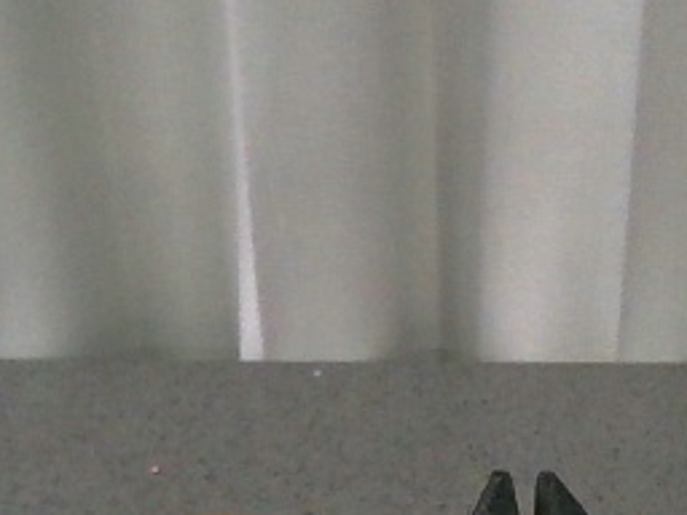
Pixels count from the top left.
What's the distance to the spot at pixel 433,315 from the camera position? 64.3 cm
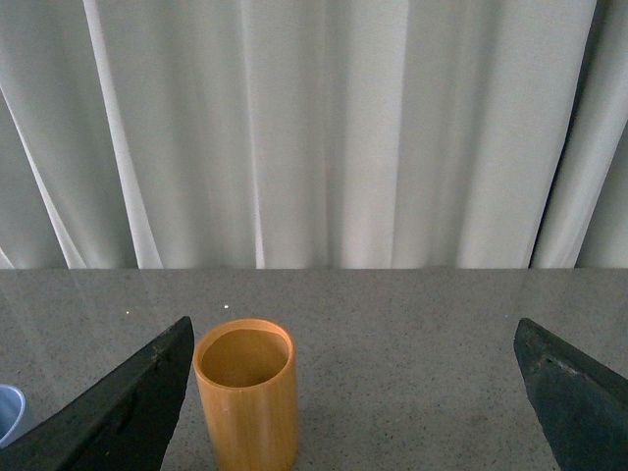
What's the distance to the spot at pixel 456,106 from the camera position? 53.2 cm
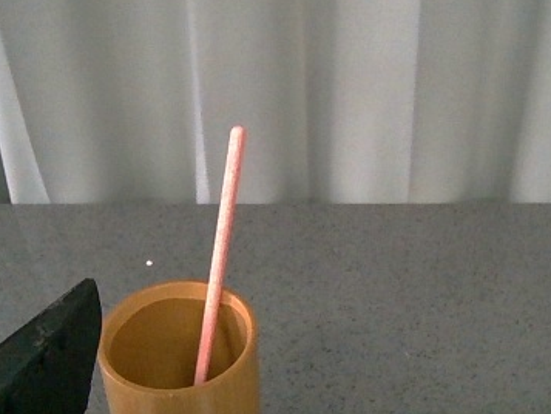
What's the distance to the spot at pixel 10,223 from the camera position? 63.7 cm
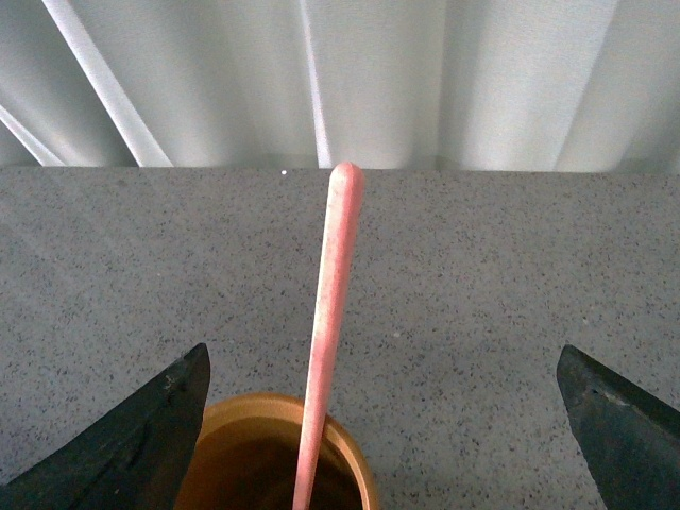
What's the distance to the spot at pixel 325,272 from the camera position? 11.6 cm
